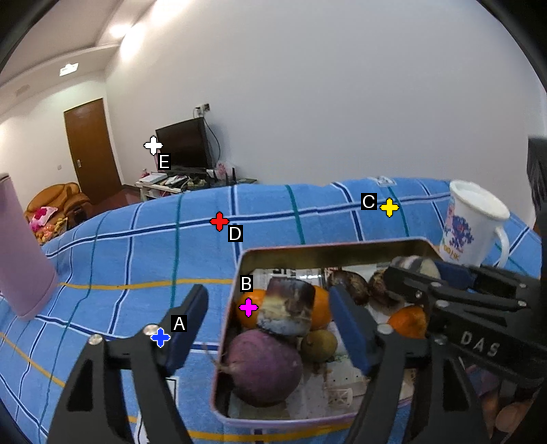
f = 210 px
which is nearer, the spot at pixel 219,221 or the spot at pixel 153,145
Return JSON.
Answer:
{"answer": "spot at pixel 219,221"}
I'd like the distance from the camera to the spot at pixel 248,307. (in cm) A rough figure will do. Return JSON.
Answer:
{"answer_cm": 15}
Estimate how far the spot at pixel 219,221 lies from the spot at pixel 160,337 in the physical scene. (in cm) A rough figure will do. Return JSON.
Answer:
{"answer_cm": 20}
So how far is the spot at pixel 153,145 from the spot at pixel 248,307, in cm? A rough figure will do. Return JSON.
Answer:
{"answer_cm": 274}
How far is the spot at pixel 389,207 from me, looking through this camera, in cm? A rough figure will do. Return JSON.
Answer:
{"answer_cm": 26}
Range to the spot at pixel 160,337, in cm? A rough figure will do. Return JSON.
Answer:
{"answer_cm": 7}
